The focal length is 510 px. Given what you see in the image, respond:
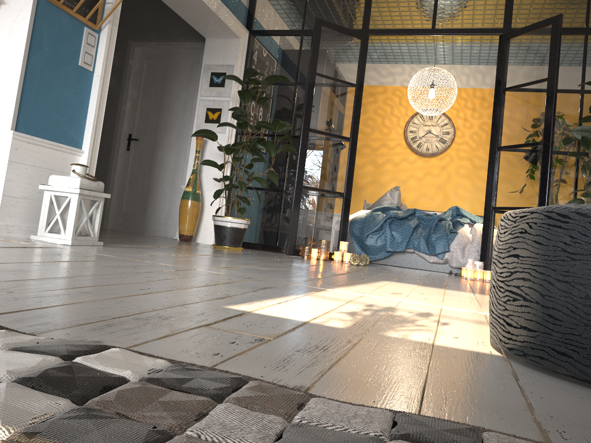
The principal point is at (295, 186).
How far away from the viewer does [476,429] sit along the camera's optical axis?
23.9 inches

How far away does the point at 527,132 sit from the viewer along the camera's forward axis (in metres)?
4.44

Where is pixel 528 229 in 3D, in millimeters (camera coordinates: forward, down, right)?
(1079, 91, 493)

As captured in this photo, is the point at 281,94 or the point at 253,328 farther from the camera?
the point at 281,94

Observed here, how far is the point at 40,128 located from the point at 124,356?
273 cm

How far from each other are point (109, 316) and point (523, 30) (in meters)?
4.64

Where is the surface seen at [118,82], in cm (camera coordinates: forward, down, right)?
(621, -127, -216)

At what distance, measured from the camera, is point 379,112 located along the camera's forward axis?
7823 mm

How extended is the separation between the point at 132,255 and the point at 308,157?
8.07 feet

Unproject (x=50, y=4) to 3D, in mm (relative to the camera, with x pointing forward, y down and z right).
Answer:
(3038, -1082, -1458)

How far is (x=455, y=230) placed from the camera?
5.33 meters

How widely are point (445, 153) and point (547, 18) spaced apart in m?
3.20

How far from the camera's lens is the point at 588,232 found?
0.95m

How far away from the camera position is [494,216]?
4.62m

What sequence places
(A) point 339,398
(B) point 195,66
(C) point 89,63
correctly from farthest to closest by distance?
1. (B) point 195,66
2. (C) point 89,63
3. (A) point 339,398

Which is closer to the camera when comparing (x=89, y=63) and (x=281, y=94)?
(x=89, y=63)

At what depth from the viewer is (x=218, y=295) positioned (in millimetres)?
1601

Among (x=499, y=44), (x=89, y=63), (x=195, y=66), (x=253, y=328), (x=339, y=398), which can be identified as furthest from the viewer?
(x=195, y=66)

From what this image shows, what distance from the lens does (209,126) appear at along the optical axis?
5471mm

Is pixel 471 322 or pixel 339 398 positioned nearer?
pixel 339 398

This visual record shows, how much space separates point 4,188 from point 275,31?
3487 mm

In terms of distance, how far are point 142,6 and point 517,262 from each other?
6.12 m

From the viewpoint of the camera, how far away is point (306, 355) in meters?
0.94
